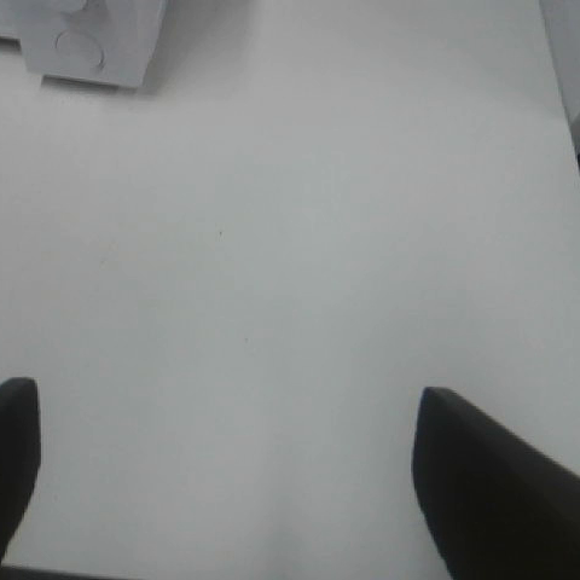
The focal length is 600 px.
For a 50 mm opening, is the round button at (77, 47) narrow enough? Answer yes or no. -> yes
